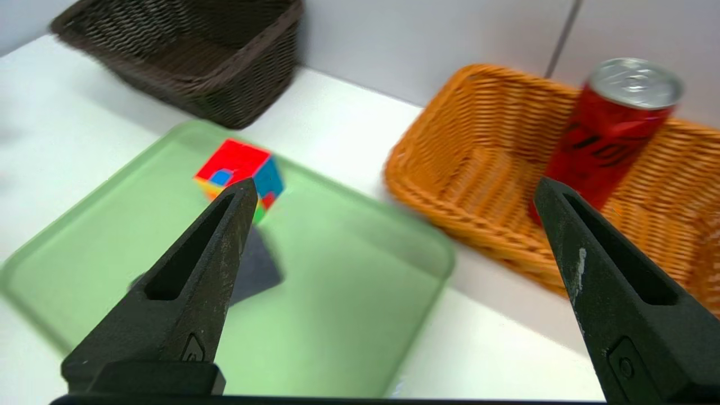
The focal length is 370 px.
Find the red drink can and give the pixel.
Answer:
(610,133)

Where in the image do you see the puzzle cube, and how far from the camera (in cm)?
(239, 169), 34.8 cm

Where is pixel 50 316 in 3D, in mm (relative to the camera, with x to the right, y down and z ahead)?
(-287, 102, 332)

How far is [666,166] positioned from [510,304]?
0.619 ft

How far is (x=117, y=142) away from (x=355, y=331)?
0.398 metres

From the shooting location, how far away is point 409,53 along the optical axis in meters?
0.427

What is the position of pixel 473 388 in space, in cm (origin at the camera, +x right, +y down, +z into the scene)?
(8.5, 14.1, 27.9)

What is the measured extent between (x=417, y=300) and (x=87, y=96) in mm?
558

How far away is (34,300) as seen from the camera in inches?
13.51

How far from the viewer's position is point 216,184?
1.115 ft

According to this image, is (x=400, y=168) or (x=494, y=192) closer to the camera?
(x=400, y=168)

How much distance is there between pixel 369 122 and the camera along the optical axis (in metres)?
0.462

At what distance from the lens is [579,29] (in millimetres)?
315

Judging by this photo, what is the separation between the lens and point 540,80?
0.354 meters

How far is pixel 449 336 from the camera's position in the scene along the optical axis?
0.994ft

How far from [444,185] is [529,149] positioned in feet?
0.336

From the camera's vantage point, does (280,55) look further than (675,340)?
Yes

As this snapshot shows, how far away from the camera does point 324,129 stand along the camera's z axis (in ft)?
1.515

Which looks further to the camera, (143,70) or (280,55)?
(280,55)
